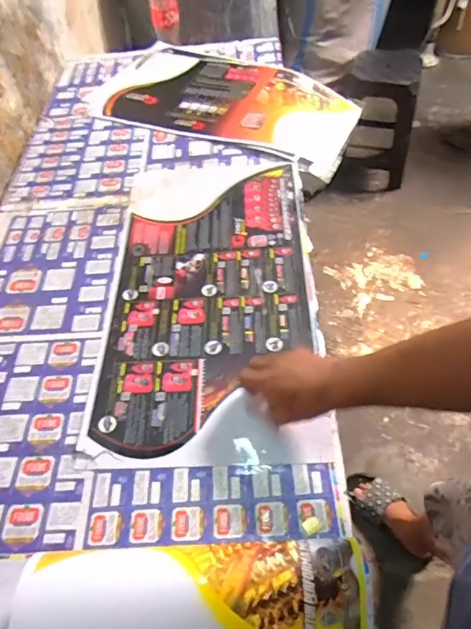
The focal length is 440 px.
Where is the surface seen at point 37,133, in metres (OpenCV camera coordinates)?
(-0.466, -0.426, 1.033)

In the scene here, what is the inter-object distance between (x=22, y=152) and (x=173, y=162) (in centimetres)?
37.5

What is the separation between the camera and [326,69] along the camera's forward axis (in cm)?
187.3

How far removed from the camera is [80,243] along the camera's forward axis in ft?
2.61

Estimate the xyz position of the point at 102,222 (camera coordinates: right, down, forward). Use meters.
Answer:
(-0.249, -0.172, 0.821)

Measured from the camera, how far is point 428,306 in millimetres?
1567

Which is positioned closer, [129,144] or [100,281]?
[100,281]

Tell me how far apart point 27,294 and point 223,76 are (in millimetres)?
751

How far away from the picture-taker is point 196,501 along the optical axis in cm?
52.3

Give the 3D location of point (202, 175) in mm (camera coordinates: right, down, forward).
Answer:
(-67, -285, 900)

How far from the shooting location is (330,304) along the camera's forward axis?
5.314ft

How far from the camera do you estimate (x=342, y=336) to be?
1.53 meters

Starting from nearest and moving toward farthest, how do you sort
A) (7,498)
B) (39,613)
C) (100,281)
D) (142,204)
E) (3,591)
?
(39,613)
(3,591)
(7,498)
(100,281)
(142,204)

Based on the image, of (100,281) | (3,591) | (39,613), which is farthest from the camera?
(100,281)

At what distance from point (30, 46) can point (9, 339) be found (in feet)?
2.74

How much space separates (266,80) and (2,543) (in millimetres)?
1075

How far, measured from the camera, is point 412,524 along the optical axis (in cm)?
104.3

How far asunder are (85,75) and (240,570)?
123.5cm

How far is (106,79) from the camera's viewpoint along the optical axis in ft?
3.86

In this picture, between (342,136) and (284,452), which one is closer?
(284,452)

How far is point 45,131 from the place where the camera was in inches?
40.75

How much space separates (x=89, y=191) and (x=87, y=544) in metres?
0.65

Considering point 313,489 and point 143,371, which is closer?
point 313,489
